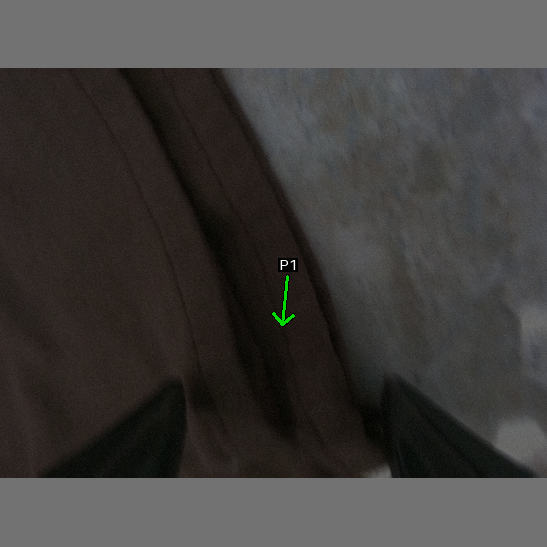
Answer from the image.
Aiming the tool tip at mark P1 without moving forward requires 0.0 inches left and 0.7 inches up.
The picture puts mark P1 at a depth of 3.7 inches.
